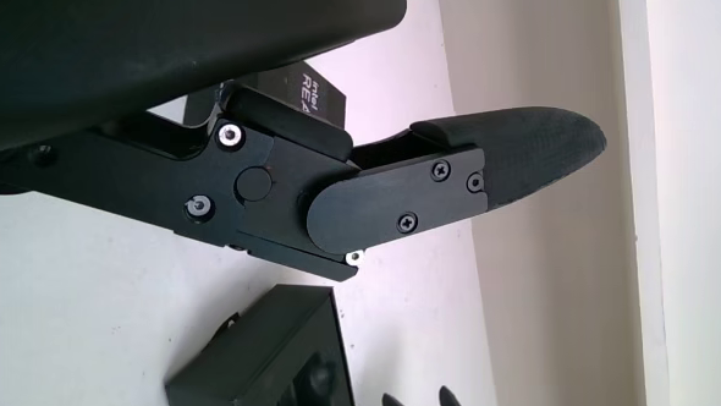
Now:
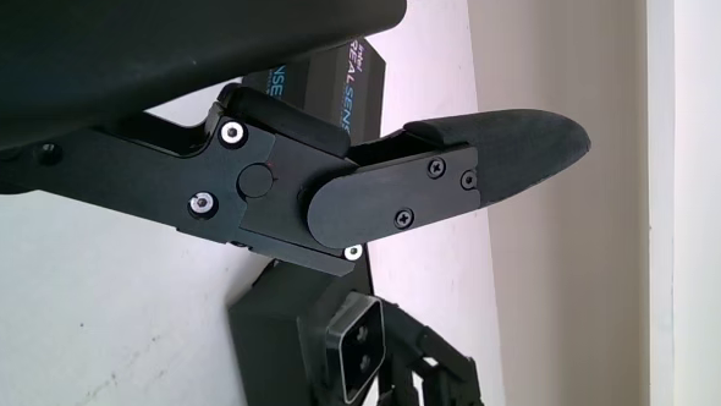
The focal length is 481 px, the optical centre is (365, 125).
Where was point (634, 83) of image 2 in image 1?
[612, 94]
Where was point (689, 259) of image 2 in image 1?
[678, 271]
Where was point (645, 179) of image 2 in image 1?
[629, 191]
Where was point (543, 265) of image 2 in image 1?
[530, 283]
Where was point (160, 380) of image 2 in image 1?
out of view
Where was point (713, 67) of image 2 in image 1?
[689, 75]
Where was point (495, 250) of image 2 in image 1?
[481, 268]
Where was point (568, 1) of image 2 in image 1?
[541, 13]
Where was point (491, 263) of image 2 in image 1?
[478, 282]
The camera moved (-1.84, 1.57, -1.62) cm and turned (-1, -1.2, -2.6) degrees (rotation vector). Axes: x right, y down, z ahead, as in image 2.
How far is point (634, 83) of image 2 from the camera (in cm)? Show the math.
Same point in image 1: (612, 94)
Lens distortion: small
With the camera's turn undone = (612, 94) rotated by (1, 1.2, 2.6) degrees = (627, 97)
Parallax in y = 97 - 83 = 14 px
Pixels from centre = 97 - 125 = -28 px
Depth = (focal length * move down - pixels from centre * move ahead) / parallax = (481 * 1.57 - (-28) * (-1.62)) / 14 = (755.17 - 45.36) / 14 = 709.81 / 14 = 50.7 cm
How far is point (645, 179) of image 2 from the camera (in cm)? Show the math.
Same point in image 1: (629, 191)
Lens distortion: small
With the camera's turn undone = (629, 191) rotated by (1, 1.2, 2.6) degrees = (638, 195)
Parallax in y = 195 - 179 = 16 px
Pixels from centre = 195 - 125 = 70 px
Depth = (focal length * move down - pixels from centre * move ahead) / parallax = (481 * 1.57 - 70 * (-1.62)) / 16 = (755.17 - (-113.4)) / 16 = 868.57 / 16 = 54.3 cm
